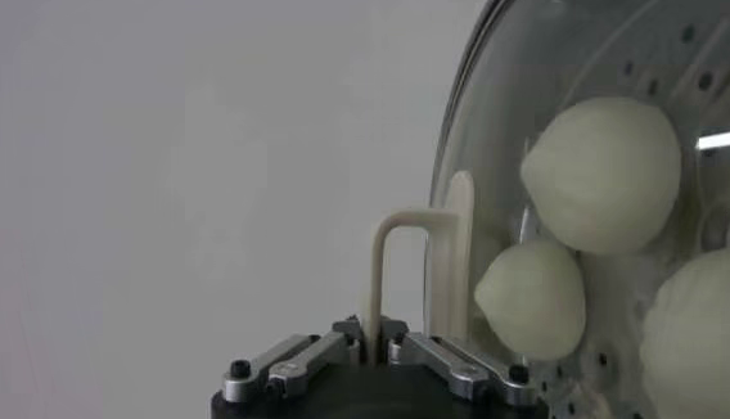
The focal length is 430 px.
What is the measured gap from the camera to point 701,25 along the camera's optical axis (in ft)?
0.659

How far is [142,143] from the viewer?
20.81 inches

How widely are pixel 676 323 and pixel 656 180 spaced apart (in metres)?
0.076

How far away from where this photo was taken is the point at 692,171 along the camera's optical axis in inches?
8.09

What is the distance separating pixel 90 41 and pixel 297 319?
44.0 cm

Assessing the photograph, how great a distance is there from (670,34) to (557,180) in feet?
0.295

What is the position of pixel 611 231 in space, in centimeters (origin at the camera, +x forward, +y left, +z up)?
(20.9, -11.9, -1.1)

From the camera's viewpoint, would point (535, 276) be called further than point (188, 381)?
No

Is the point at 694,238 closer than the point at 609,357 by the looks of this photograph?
Yes

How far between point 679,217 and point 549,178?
2.47 inches

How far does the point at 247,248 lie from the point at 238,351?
129 mm

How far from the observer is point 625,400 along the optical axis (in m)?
0.235

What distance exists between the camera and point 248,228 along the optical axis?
52.5 centimetres

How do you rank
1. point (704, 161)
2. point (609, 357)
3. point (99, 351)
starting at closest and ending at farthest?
point (704, 161)
point (609, 357)
point (99, 351)

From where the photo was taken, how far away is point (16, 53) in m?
0.527

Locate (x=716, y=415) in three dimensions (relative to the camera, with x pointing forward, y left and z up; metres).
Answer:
(0.136, -0.112, -0.066)

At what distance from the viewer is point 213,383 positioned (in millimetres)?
515

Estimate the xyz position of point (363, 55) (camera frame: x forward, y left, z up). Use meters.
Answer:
(0.541, 0.003, 0.193)

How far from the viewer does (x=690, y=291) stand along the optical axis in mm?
147

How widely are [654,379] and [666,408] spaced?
0.034 feet

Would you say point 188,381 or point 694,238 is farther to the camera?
point 188,381

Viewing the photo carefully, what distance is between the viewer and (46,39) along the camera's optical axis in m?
0.530

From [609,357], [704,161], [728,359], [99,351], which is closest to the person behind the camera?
[728,359]
